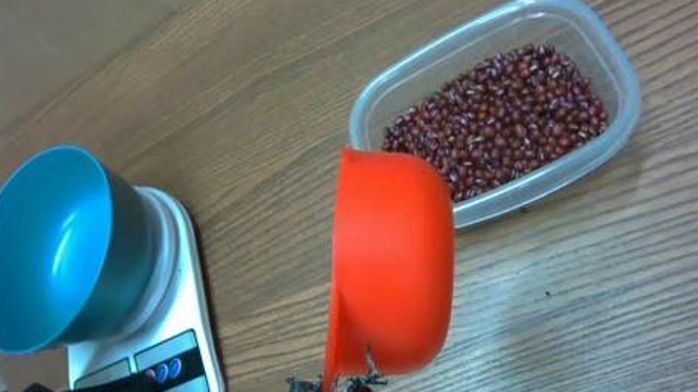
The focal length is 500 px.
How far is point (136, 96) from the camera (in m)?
0.554
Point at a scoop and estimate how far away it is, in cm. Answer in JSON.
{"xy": [394, 334], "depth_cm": 9.7}
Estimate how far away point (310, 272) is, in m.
0.393
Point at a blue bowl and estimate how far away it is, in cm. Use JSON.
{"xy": [64, 243], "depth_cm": 45.7}
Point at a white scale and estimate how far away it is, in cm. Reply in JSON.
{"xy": [162, 343], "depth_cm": 40.9}
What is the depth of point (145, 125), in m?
0.532
